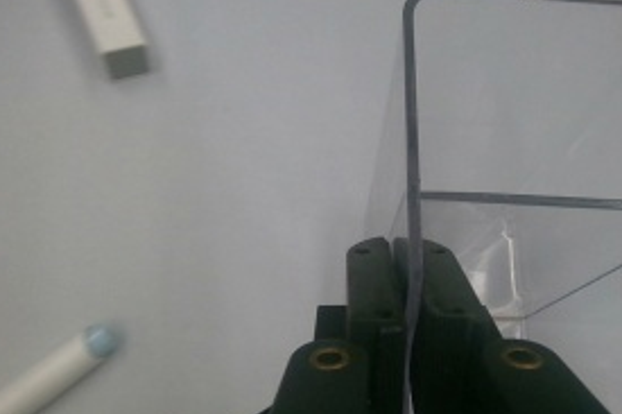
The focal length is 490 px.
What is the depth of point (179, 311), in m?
0.184
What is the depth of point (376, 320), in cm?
7.6
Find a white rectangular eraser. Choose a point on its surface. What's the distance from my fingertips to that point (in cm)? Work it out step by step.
Where the fingertips would meet: at (382, 284), depth: about 11.2 cm
White rectangular eraser: at (109, 14), depth: about 20.1 cm
Ahead = object depth - fingertip depth = 20.1 - 11.2 = 8.9 cm
Right of the fingertips: about -10.5 cm
Down from the fingertips: about -10.5 cm
Straight-line distance = sqrt(ahead^2 + right^2 + down^2) = sqrt(8.9^2 + (-10.5)^2 + (-10.5)^2) = 17.3 cm
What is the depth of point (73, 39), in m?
0.216
